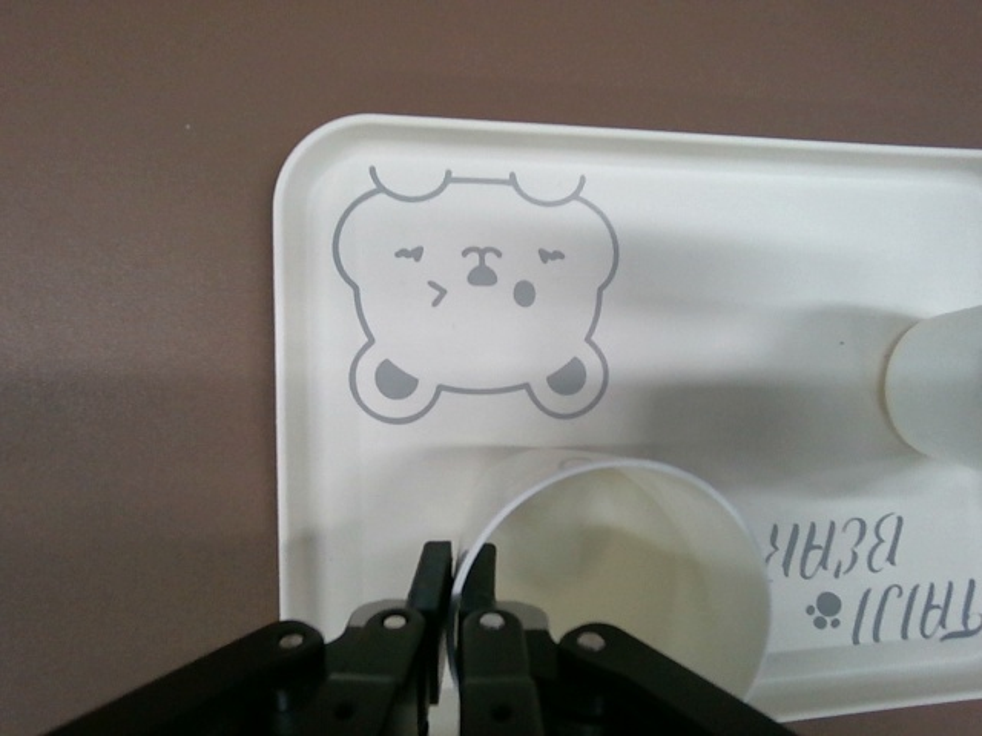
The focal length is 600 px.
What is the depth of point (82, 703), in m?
0.190
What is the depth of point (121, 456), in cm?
19.2
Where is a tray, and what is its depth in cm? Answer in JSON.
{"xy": [694, 302], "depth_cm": 22.5}
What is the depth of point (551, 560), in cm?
21.0
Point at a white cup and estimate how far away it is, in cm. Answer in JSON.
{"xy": [932, 391], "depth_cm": 22.0}
